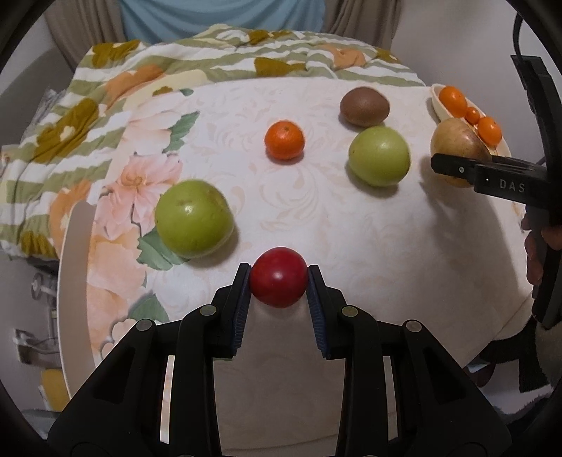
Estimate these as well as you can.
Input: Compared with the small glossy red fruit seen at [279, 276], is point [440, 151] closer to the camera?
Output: No
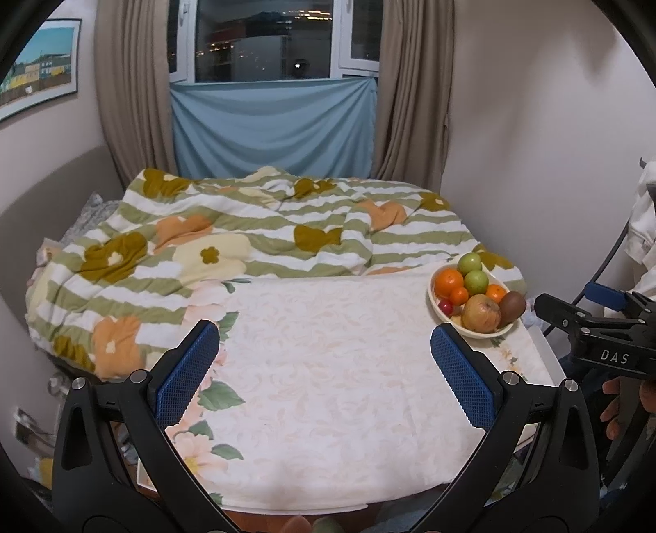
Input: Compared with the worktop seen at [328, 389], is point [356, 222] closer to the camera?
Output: No
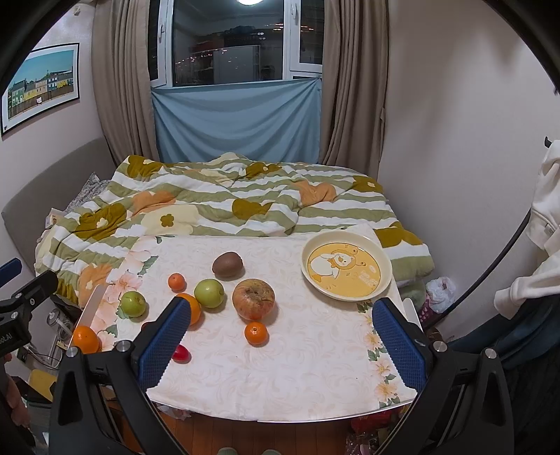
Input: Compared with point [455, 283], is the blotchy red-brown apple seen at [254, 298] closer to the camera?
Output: Yes
